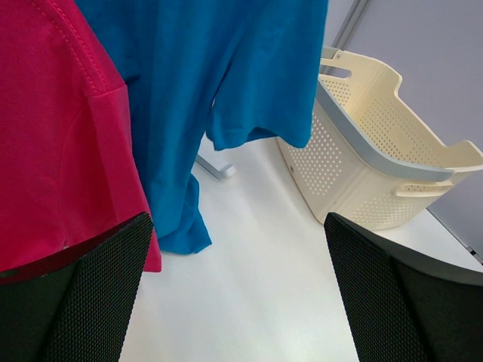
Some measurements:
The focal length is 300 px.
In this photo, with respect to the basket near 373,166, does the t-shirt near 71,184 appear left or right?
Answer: Left
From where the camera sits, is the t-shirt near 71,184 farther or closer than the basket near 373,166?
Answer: Closer
